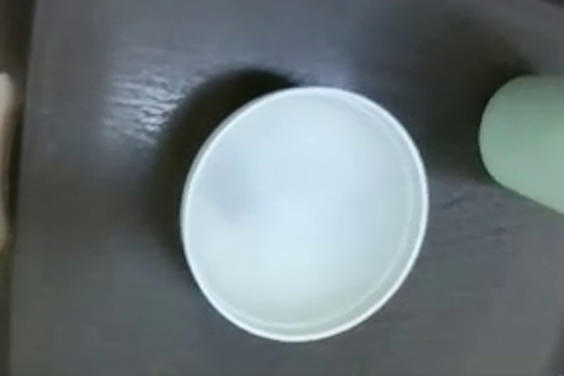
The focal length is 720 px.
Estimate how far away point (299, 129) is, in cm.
35.3
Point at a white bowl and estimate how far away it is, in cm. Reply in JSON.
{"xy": [309, 199], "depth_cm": 36.3}
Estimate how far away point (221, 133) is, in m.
0.342
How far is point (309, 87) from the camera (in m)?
0.360
